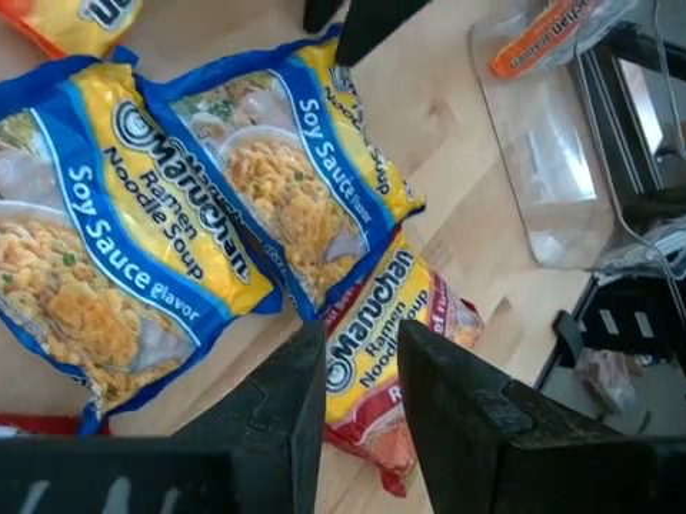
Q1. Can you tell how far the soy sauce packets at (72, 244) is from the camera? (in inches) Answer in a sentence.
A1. The camera sees the soy sauce packets at (72, 244) at a depth of 6.7 inches.

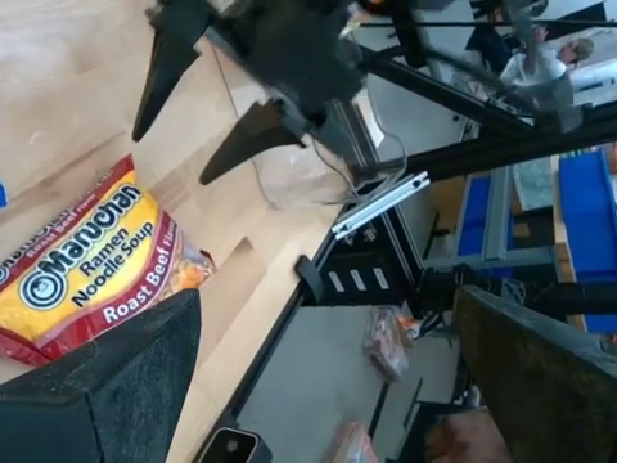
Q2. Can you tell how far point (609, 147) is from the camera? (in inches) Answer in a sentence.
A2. The camera sees point (609, 147) at a depth of 96.2 inches.

